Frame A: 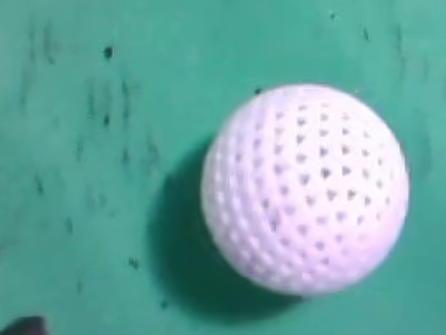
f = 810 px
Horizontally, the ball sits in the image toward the right.
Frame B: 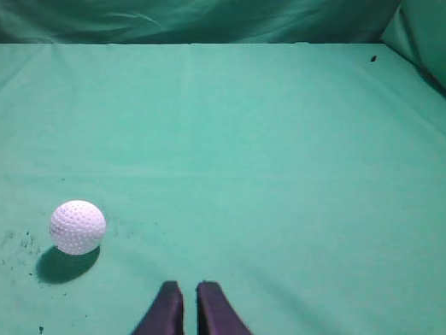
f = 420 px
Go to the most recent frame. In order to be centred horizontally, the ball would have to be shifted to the right.
